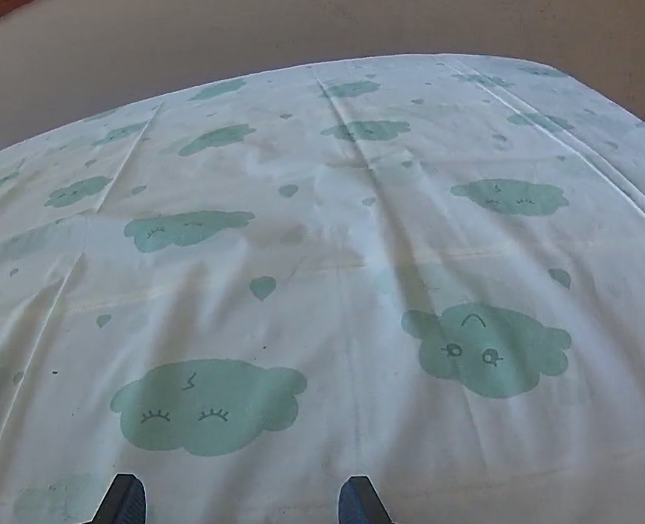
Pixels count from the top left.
The z-distance from the camera to pixel column 217, row 456 is 5.2 inches.
Of pixel column 545, row 202 and pixel column 179, row 195, nearest the camera position is pixel column 545, row 202.
Weighing pixel column 136, row 391 against pixel column 24, row 300 for camera distance, the nearer is pixel column 136, row 391.
In this image, the depth of pixel column 272, row 376 is roughly 6.2 inches.
The depth of pixel column 142, row 249 is 9.3 inches.
